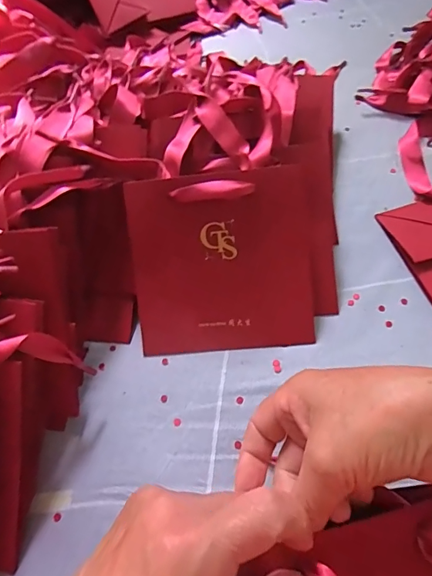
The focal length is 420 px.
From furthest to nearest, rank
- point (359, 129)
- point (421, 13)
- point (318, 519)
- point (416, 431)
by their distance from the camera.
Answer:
point (421, 13), point (359, 129), point (318, 519), point (416, 431)

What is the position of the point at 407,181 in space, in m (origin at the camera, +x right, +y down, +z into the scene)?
(0.188, -0.105, 0.398)

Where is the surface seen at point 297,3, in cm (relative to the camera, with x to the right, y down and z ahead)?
(12.6, -44.0, 62.5)

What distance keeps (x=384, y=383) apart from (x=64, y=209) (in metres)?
0.252

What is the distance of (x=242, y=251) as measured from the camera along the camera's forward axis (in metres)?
0.324

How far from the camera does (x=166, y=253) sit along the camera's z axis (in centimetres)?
32.7

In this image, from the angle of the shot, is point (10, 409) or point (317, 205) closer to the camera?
point (10, 409)

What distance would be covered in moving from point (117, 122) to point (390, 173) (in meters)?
0.266

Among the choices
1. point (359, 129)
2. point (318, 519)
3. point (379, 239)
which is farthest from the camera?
point (359, 129)

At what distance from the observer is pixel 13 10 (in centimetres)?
46.6

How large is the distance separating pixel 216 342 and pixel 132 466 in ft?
0.350

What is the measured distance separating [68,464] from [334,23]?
63.8 cm

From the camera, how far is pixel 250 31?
60.0 centimetres

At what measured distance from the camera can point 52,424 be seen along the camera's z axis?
0.310 metres

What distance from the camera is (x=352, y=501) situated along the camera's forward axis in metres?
0.222

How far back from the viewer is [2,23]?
443 millimetres

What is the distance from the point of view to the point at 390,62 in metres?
0.500

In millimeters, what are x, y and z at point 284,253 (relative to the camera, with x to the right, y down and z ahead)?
(54, -27, 322)

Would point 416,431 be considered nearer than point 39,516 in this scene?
Yes

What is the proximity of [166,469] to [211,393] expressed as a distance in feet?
0.198

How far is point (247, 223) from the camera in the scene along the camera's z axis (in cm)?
31.8

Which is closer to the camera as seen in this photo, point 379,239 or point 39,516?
point 39,516

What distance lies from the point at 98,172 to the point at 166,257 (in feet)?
0.288
